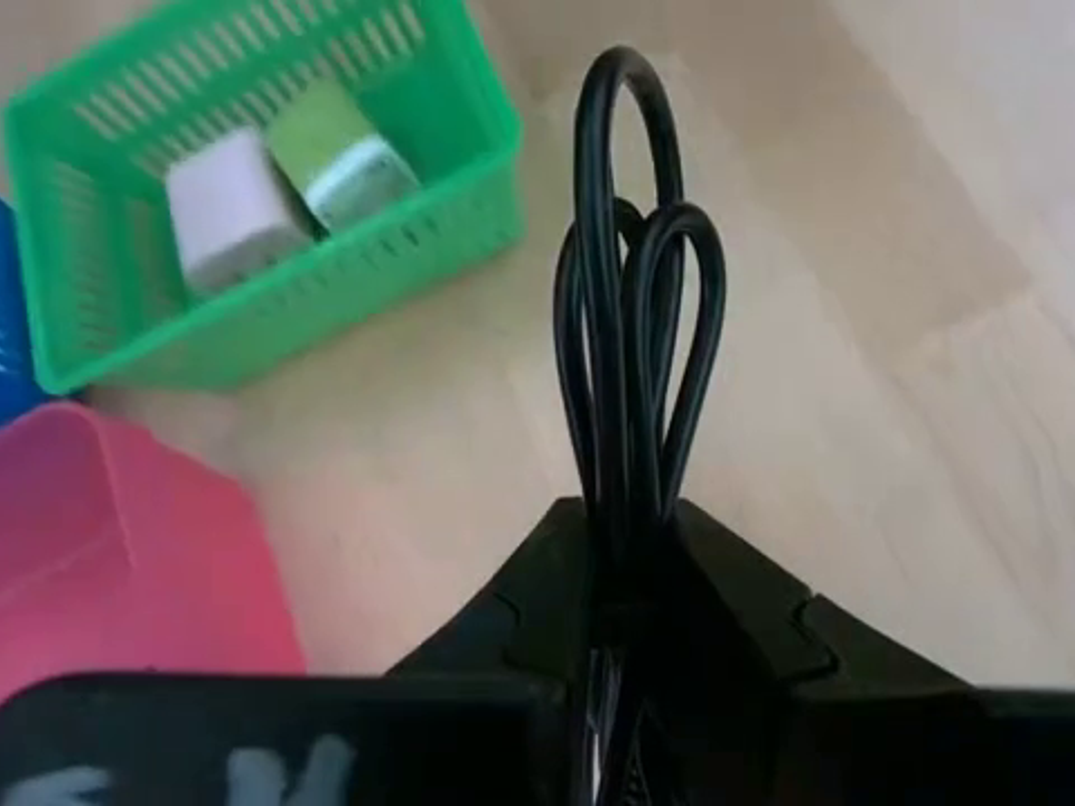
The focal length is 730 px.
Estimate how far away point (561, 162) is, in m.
0.242
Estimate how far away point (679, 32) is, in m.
0.242
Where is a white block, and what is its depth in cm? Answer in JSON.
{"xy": [231, 211], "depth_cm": 23.4}
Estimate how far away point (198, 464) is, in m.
0.219
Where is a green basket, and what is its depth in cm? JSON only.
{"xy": [193, 77], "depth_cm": 24.6}
